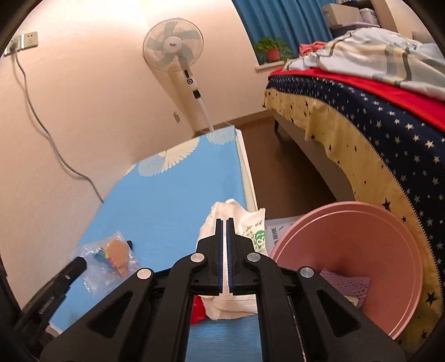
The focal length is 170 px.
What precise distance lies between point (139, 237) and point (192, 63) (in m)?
1.242

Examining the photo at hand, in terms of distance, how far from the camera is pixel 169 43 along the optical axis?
82.5 cm

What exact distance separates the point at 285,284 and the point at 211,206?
0.759 feet

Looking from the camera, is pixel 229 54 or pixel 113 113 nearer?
pixel 113 113

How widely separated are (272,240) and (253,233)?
0.351 m

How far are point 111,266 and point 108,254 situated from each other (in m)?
0.018

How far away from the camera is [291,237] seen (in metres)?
0.239

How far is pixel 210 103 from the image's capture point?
143.8 cm

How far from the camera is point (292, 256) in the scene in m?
0.252

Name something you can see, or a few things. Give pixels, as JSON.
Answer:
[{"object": "purple mesh scrap", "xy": [345, 281]}, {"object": "pink plastic basin", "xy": [390, 251]}]

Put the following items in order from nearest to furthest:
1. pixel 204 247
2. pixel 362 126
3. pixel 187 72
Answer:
pixel 204 247 → pixel 362 126 → pixel 187 72

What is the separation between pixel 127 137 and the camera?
671mm

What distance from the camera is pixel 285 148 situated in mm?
1020

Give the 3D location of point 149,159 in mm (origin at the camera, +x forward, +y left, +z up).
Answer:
(618, 281, 94)

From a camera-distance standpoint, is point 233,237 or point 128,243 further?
point 128,243

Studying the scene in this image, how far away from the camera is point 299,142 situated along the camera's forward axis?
666mm

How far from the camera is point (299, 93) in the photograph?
486 millimetres

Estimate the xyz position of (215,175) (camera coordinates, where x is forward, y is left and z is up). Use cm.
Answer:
(36.1, 1.5, 1.6)
